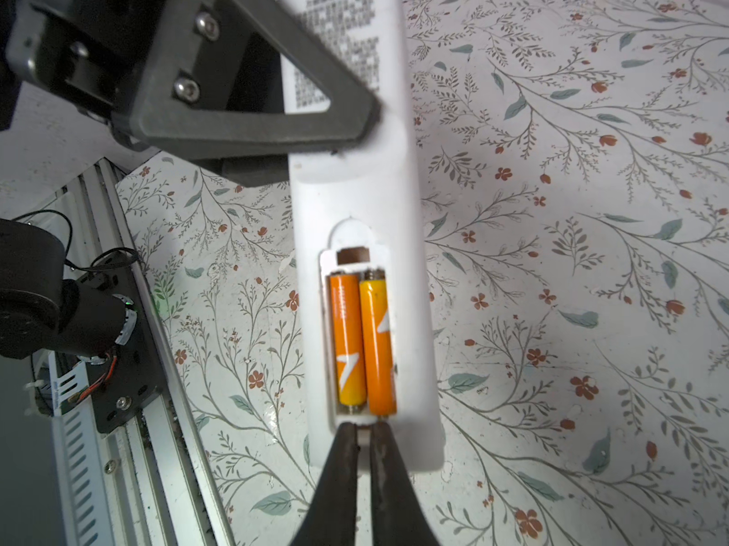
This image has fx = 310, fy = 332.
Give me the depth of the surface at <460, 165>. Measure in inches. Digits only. 13.1
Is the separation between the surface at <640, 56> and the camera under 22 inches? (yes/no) yes
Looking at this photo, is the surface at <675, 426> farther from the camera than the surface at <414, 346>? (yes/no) yes
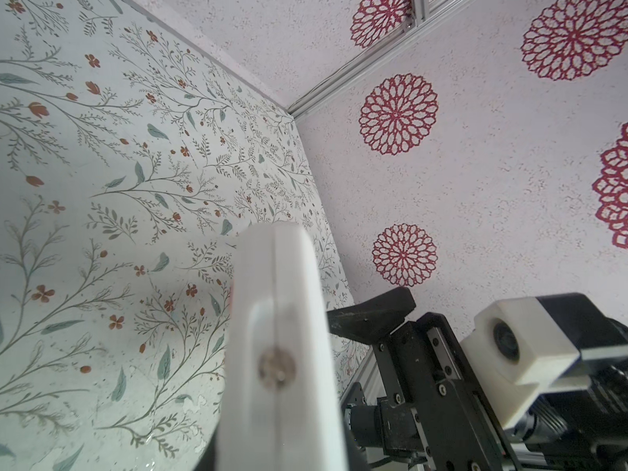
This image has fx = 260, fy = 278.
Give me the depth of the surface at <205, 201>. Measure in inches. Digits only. 15.4
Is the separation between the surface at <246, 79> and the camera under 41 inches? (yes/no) yes
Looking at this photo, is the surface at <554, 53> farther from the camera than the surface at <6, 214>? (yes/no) yes
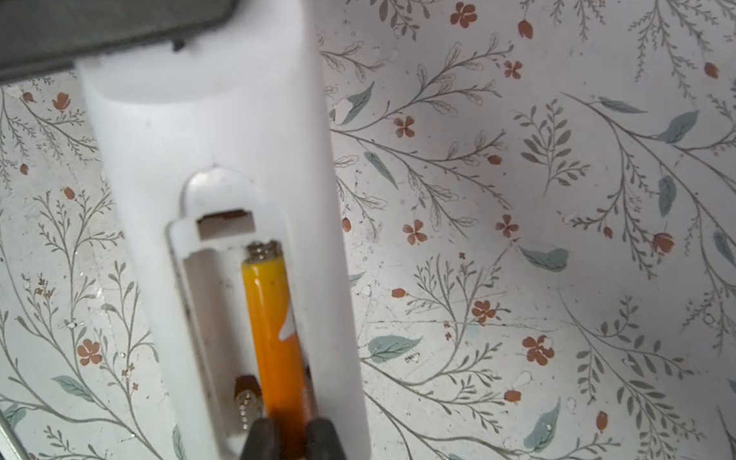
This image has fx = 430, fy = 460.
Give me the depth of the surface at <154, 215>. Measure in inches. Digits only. 3.2
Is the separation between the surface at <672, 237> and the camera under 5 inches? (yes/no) no
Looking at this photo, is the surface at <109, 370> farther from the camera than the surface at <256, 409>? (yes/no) yes
